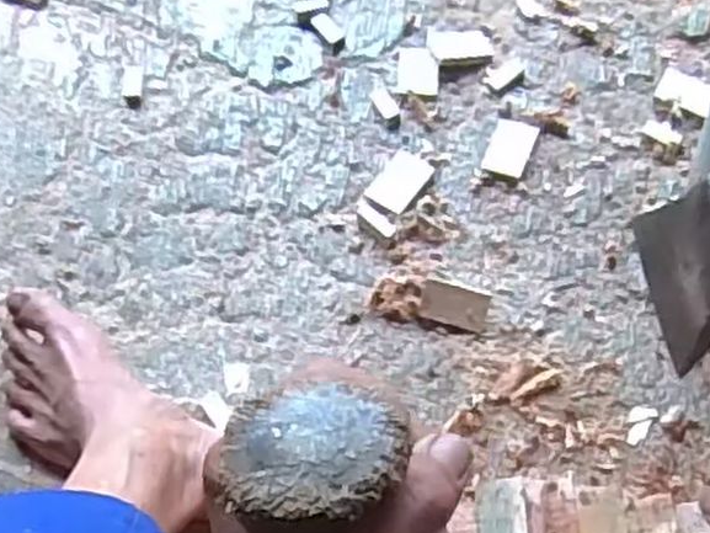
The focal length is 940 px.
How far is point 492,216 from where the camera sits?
0.799m

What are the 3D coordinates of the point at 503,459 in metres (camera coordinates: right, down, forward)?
(0.114, 0.146, 0.687)

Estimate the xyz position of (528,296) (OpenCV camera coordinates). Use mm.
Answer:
(144, 26, 757)

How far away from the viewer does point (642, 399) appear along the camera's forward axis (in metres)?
0.696

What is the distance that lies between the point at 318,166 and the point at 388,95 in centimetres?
9.6

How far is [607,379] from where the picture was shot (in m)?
0.709

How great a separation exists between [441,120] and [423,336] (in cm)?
21.3

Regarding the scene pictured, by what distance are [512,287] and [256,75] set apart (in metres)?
0.317

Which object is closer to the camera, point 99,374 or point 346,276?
point 99,374

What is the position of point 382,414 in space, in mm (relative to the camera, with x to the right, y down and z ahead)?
(9, 46, 288)

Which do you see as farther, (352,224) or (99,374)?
(352,224)

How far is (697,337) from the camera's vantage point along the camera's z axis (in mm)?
389

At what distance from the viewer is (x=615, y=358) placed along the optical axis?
0.719 m

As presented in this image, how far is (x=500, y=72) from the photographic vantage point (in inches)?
34.40

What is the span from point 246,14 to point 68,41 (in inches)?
6.60

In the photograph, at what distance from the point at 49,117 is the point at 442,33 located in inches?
14.32

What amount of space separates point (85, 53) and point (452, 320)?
441 millimetres

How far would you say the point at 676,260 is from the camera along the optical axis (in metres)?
0.391

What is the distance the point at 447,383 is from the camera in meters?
0.726

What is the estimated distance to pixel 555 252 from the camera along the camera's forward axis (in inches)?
30.52
